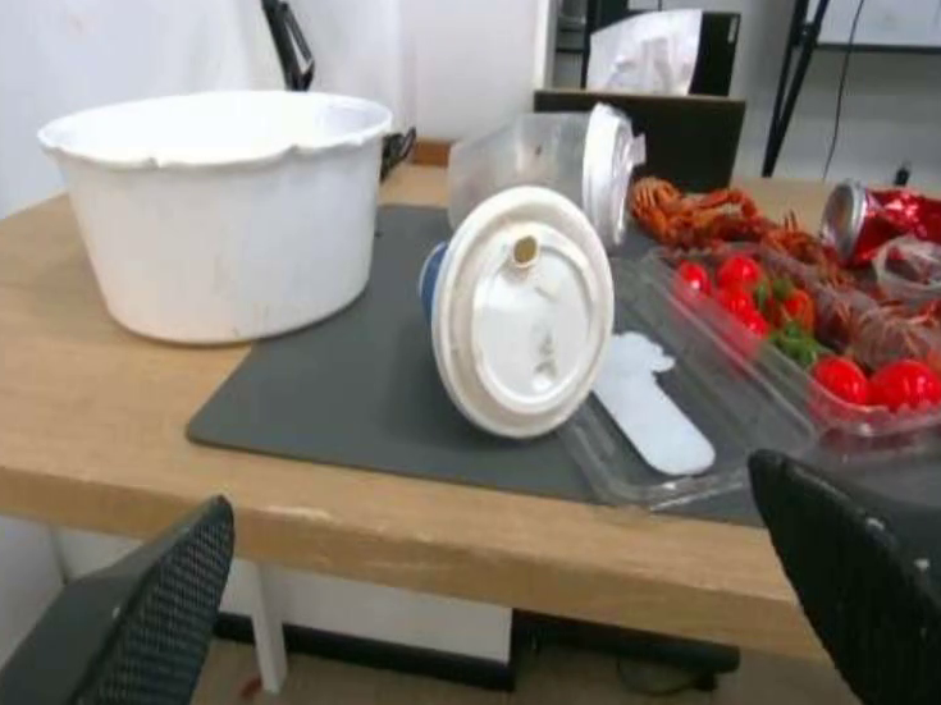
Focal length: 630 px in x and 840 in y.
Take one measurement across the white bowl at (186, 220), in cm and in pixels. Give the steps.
Real size ≈ 18.4 cm
Opposite edges: (81, 232), (376, 200)
Size in pixels = √((376 - 81)² + (232 - 200)²) = 297 px
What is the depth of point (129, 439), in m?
0.32
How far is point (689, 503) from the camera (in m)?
0.27
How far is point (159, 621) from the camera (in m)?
0.09
